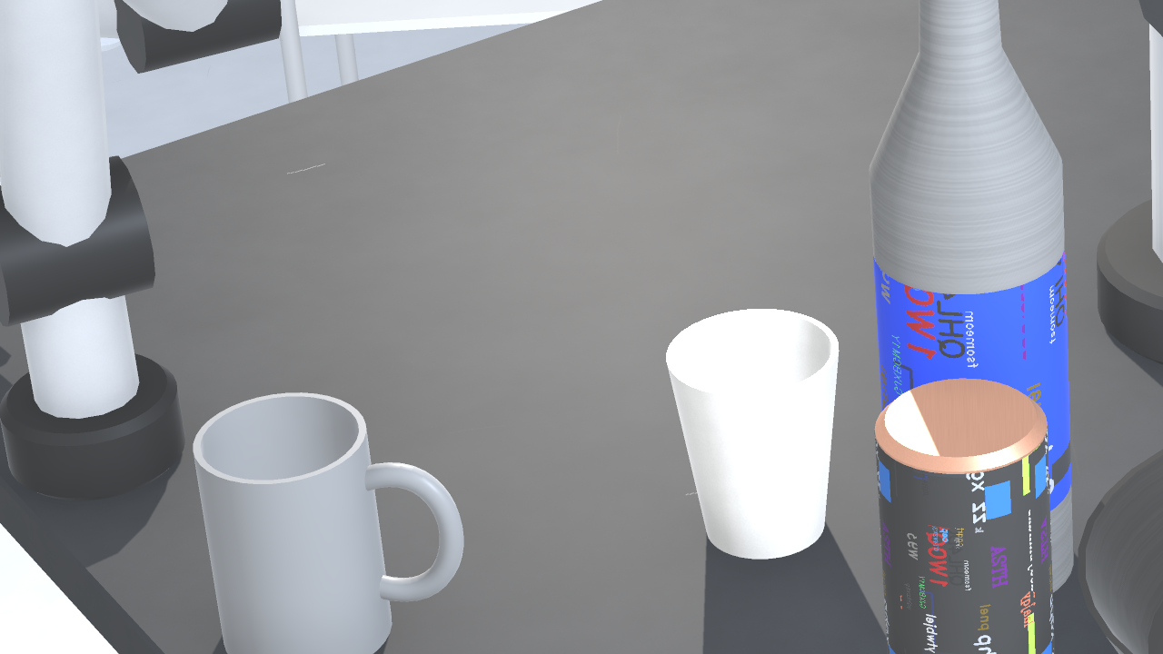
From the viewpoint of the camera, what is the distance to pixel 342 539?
61.50 inches

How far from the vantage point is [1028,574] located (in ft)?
4.893

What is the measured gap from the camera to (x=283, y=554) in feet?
5.103

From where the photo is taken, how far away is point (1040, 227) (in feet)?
4.946

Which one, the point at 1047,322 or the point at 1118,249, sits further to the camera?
the point at 1118,249

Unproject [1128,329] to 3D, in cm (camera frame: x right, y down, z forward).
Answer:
(24.6, 0.1, 174.6)

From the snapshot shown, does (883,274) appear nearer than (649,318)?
Yes

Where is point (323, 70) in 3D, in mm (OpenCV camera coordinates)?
(-238, -237, 3582)

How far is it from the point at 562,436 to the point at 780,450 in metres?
0.162

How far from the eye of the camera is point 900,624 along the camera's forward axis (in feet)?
4.958

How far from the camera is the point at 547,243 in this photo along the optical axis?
1892mm

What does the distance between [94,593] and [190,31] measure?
0.276 meters

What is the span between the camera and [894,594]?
1508 millimetres

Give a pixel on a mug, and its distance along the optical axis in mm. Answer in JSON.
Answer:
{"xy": [307, 527], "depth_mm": 1551}

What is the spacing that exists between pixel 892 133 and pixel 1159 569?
0.719ft

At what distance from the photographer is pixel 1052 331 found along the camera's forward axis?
153.6 cm

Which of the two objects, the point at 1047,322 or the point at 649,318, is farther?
the point at 649,318

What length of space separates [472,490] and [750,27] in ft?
1.540
